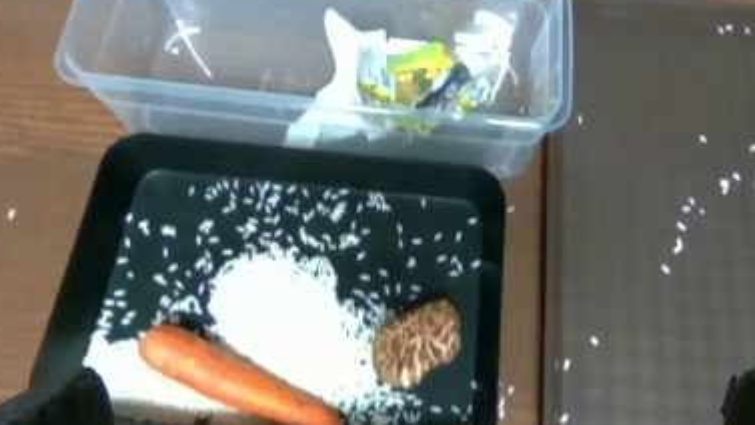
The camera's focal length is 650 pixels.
the orange carrot-like stick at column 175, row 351 lateral offset from jaws:
14.9 cm left
the shallow black tray at column 149, row 161 sideways distance from gripper:
19.4 cm left
the shallow black tray at column 149, row 161 ahead of fingertips along the approach axis:
34.3 cm
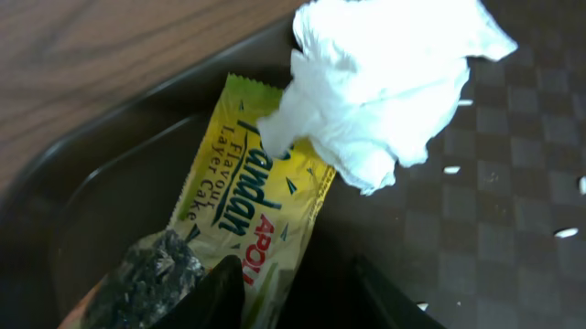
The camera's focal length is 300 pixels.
the shallow black tray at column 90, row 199 lateral offset from jaws:
8.6 cm left
the shallow black tray ahead of fingertips along the approach axis:
3.4 cm
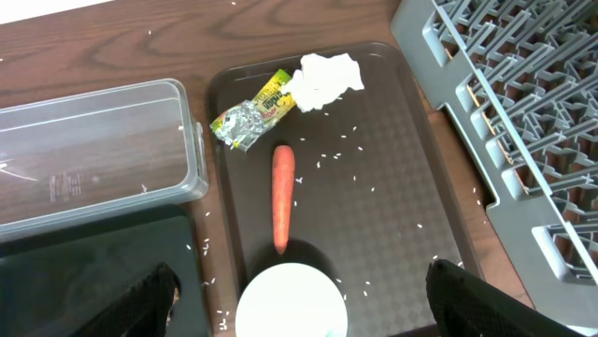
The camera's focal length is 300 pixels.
the shallow black tray at column 358, row 237 lateral offset from jaws:
7.4 cm right
the shallow black tray at column 358, row 237 ahead of fingertips along the approach axis:
24.3 cm
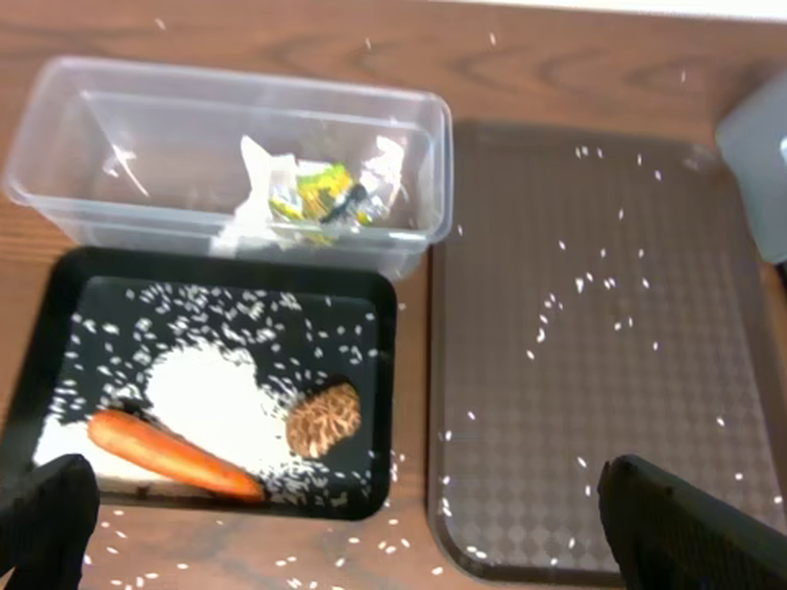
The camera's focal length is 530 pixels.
the orange carrot-like stick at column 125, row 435 lateral offset from jaws:
16.2 cm left
the shallow black tray at column 340, row 295 ahead of fingertips along the approach axis:
33.8 cm
